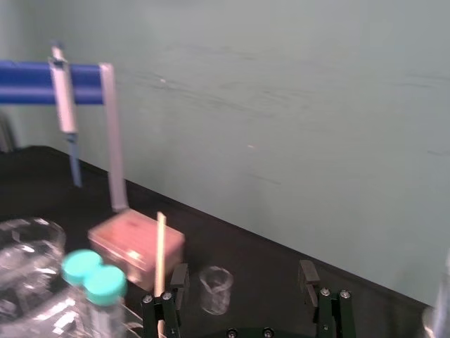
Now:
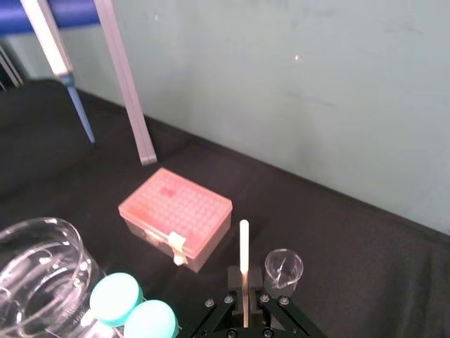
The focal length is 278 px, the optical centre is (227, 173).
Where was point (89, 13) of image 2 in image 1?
[97, 96]
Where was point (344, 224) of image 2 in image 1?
[274, 263]
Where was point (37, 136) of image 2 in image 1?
[27, 185]
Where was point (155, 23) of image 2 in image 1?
[143, 113]
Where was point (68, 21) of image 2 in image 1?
[82, 99]
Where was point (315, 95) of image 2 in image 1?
[265, 175]
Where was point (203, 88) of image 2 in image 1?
[177, 166]
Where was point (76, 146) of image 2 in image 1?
[60, 194]
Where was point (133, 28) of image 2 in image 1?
[125, 116]
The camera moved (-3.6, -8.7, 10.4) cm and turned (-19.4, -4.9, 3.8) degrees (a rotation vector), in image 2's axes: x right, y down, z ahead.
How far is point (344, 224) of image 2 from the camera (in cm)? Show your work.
In image 1: (274, 263)
Lens distortion: small
Without the rotation = (274, 263) rotated by (19.4, 4.9, -3.8) degrees = (299, 163)
Parallax in y = 163 − 224 = -61 px
Pixels from centre = 163 − 173 = -10 px
Depth = (focal length × move down − pixels from centre × move ahead) ÷ parallax = (278 × (-8.7) − (-10) × 10.4) ÷ (-61) = (-2418.6 − (-104)) ÷ (-61) = -2314.6 ÷ (-61) = 37.9 cm
